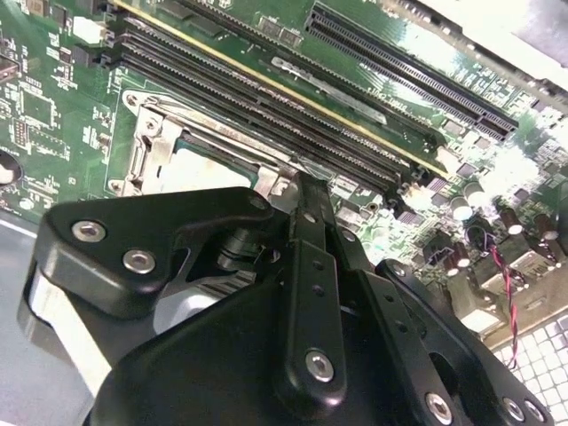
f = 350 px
**Question:** Check whether point (100, 288) lies at a greater depth than the cpu at pixel (206, 170). (Y/N)
**Answer:** N.

**Question:** Camera-to-point (102, 319) range? Tell me briefly.
**Answer:** Its depth is about 6.7 cm.

**Question:** What depth would a depth sensor at the camera report for point (471, 256)? Tell me briefly.
**Answer:** That's 18.8 cm.

**Question:** What's the 3D distance the cpu at pixel (206, 170) to point (248, 289)? Tell me briefly.
**Answer:** My estimate is 10.2 cm.

**Question:** Along the viewing direction, how far away is point (475, 74)? Tell me briefly.
**Answer:** 13.5 cm or so.

**Question:** Tell me the distance between the camera and point (542, 398). Tell me briefly.
**Answer:** Maybe 14.6 cm.

**Question:** Is point (248, 289) farther from the camera than point (160, 346), or is it the other way around? Tell me briefly.
**Answer:** Point (248, 289) is farther.

